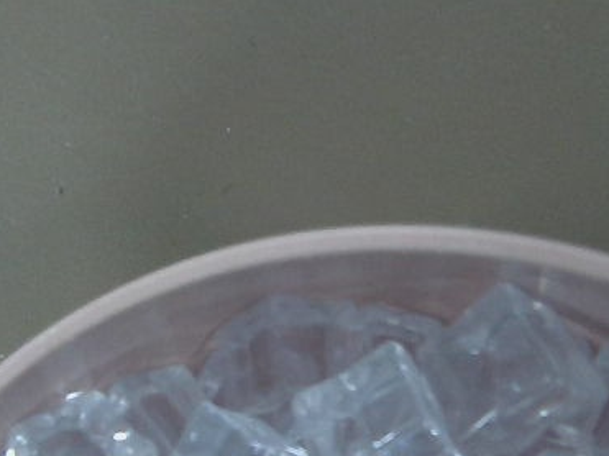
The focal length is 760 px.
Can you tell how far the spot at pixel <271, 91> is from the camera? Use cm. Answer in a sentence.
I'd say 20.6 cm.
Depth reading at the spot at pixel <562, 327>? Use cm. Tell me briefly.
Approximately 17.7 cm.
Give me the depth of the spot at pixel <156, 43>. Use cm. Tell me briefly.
Looks like 20.9 cm.
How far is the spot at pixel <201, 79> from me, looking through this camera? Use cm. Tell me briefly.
20.8 cm.
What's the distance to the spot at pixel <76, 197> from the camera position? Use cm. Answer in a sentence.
I'd estimate 21.4 cm.
